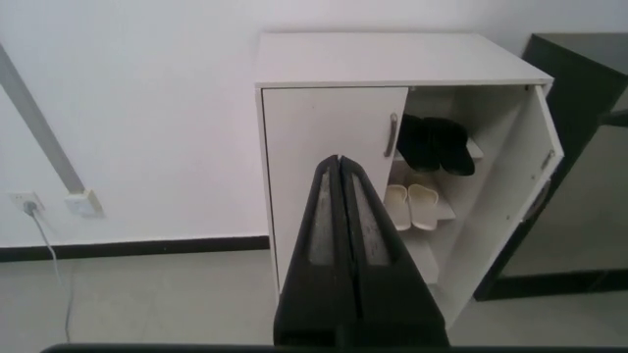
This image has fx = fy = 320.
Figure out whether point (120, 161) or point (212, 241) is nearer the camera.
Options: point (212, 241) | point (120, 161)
point (120, 161)
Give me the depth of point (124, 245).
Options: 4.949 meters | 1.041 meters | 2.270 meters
1.041 meters
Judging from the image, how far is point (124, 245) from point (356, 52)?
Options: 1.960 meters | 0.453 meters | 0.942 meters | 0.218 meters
0.942 meters
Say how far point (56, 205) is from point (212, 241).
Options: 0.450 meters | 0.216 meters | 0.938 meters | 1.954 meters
0.450 meters
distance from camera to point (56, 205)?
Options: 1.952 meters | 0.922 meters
0.922 meters
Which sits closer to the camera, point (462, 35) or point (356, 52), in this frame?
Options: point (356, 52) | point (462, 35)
point (356, 52)
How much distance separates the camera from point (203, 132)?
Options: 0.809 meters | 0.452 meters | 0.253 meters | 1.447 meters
0.809 meters
